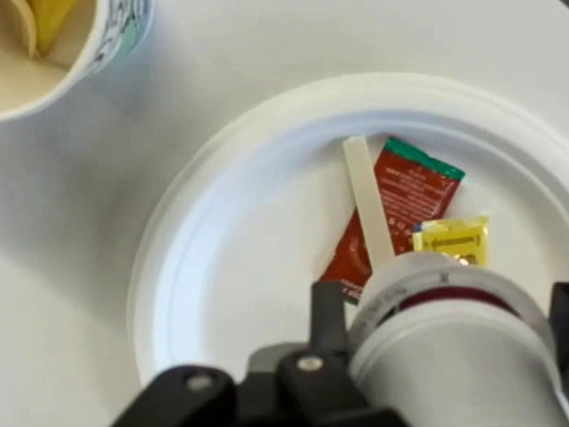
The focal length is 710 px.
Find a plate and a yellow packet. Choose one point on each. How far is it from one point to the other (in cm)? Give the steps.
Plate: pixel (255, 207), depth ≈ 31.4 cm
Yellow packet: pixel (453, 236), depth ≈ 30.9 cm
Offset in the image plane ≈ 8.7 cm
Depth offset = 31.4 − 30.9 = 0.5 cm
Straight-line distance = √(offset in the image plane² + depth offset²) = √(8.7² + 0.5²) = 8.7 cm
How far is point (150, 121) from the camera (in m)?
0.31
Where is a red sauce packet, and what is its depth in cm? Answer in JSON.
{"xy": [419, 181], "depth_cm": 30.5}
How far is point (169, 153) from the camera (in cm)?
31.2
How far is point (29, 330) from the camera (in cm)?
33.4
